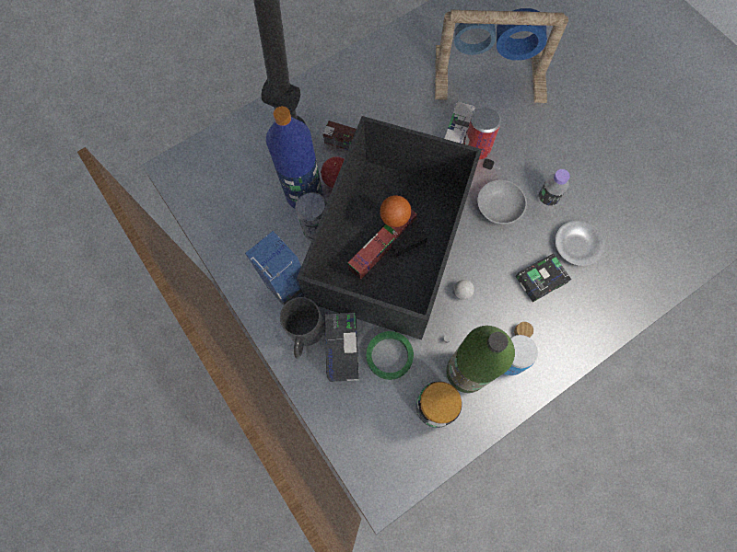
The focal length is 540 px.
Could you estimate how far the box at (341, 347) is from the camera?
108cm
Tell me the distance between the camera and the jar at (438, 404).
101cm
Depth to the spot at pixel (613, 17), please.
142cm
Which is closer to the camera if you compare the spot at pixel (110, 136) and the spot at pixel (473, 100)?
the spot at pixel (473, 100)
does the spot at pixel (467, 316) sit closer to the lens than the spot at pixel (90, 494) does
yep
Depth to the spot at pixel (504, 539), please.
175cm
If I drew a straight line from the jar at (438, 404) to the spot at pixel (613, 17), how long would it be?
113cm
